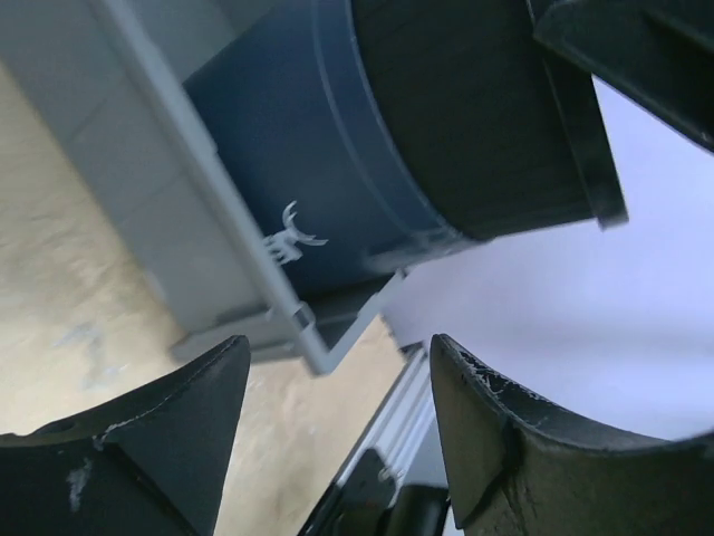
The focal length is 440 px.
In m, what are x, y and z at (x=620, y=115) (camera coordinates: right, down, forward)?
(0.265, -0.160, 0.440)

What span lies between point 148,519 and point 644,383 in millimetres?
663

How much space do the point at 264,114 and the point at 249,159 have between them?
0.031 m

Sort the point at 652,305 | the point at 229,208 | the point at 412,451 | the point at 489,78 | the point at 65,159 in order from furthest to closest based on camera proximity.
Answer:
the point at 412,451
the point at 652,305
the point at 65,159
the point at 229,208
the point at 489,78

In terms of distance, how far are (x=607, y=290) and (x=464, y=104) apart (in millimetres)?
428

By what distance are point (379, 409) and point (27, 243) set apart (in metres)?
0.438

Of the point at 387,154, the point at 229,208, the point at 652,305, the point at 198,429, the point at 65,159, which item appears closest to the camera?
the point at 198,429

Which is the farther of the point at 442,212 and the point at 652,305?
the point at 652,305

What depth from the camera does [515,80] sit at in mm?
191

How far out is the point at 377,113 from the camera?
0.228 m

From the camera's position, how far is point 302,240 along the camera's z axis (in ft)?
0.967

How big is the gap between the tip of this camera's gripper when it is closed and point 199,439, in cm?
5.8

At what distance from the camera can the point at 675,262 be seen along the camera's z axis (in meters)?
0.486

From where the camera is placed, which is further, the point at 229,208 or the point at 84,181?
the point at 84,181

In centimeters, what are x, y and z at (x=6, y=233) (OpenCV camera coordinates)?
(-26.0, -2.8, 31.3)

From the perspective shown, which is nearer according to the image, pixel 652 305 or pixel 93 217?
pixel 93 217

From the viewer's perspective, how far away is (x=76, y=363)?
0.326 metres

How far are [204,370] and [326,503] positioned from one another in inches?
17.05

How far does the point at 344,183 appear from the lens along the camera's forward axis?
0.842ft

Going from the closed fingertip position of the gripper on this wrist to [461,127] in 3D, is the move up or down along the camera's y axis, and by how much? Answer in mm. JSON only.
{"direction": "up", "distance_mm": 96}

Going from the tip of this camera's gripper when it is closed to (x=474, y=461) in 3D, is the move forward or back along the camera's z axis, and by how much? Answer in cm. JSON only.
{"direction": "back", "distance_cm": 5.7}

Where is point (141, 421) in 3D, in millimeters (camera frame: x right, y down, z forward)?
(-39, 27, 76)

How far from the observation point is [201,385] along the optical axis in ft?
0.335

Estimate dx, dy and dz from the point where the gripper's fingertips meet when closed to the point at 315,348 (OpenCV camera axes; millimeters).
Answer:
(-24, 27, 145)

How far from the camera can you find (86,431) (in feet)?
0.228

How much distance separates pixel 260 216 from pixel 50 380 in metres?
0.196

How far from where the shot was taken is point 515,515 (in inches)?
2.70
